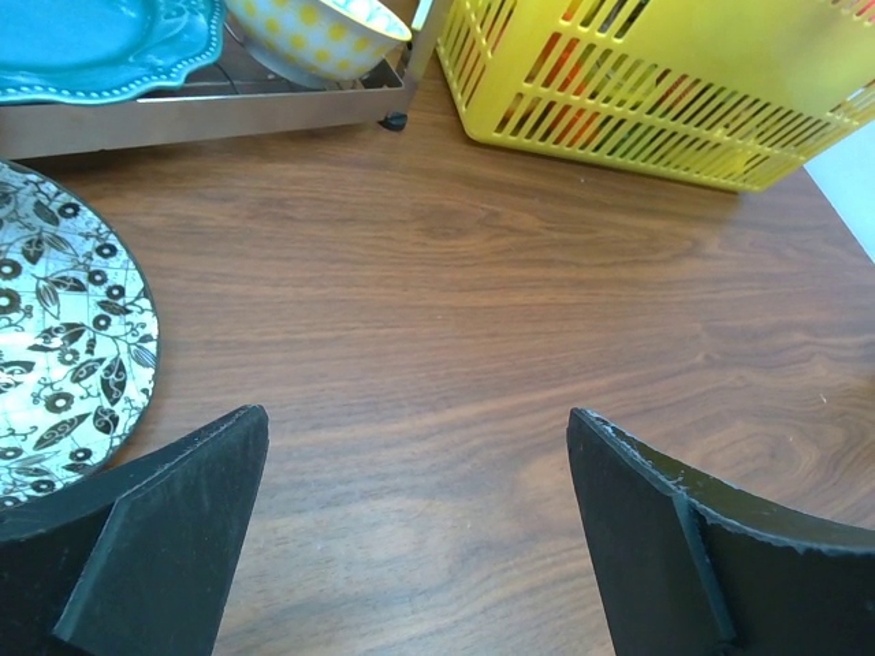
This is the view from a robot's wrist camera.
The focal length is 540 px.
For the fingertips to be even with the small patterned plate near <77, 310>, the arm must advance 3 inches.
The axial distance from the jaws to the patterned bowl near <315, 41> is 9 inches.
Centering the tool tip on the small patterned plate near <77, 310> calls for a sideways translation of 6 inches left.
